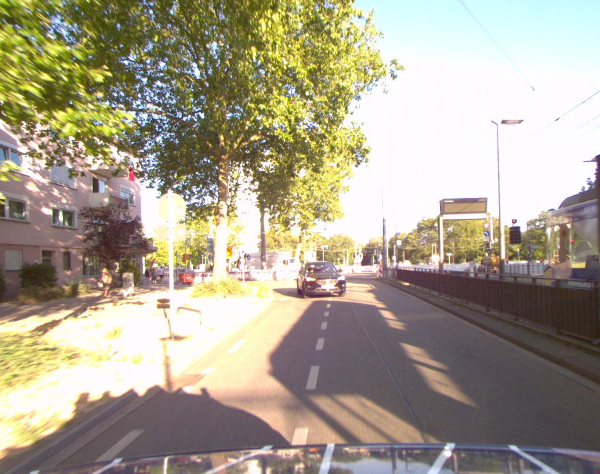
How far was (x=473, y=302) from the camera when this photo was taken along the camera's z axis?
29.3 feet

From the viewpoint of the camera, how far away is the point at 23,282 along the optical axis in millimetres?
20175

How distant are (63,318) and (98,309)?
55.6 inches

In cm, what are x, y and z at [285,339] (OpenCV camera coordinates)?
(-27, 228, 770)

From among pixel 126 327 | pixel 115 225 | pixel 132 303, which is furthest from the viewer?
pixel 115 225

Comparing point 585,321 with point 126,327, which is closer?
point 585,321

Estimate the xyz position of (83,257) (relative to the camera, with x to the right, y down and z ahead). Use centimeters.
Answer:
(-1517, 155, 2668)

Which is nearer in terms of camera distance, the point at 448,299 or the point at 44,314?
the point at 448,299

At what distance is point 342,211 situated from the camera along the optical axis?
116 ft

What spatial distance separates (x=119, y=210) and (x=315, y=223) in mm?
15986

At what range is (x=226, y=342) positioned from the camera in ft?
25.7

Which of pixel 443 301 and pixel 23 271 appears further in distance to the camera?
pixel 23 271

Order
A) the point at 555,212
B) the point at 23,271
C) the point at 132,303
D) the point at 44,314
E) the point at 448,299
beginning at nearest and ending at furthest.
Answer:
1. the point at 555,212
2. the point at 448,299
3. the point at 44,314
4. the point at 132,303
5. the point at 23,271

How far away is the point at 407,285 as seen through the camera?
1815 cm

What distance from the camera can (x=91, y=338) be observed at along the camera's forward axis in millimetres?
8147

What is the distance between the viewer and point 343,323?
9.34 metres

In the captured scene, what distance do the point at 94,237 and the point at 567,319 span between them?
1040 inches

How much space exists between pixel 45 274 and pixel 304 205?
718 inches

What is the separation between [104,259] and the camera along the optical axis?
25.4m

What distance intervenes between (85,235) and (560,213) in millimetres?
28333

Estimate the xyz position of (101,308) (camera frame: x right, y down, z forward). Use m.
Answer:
(-7.62, 2.85, 14.44)

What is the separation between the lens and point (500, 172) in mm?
7715

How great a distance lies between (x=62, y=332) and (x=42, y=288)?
14.3 meters
